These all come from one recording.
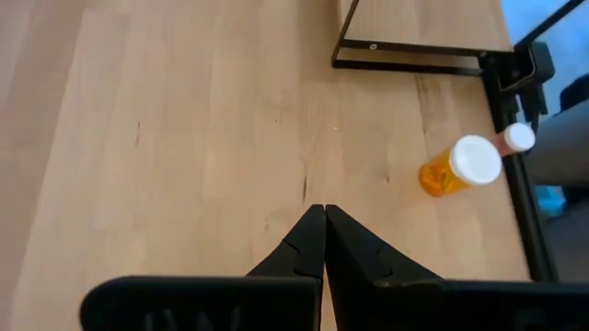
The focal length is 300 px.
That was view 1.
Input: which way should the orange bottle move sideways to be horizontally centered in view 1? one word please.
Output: Left.
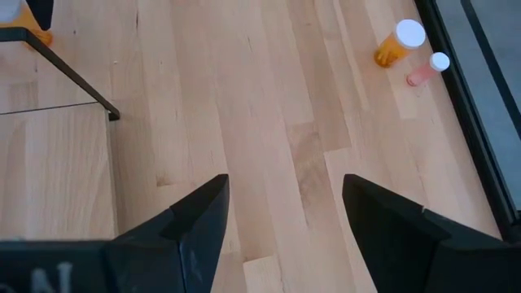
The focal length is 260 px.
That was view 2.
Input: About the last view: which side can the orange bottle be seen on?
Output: Left.
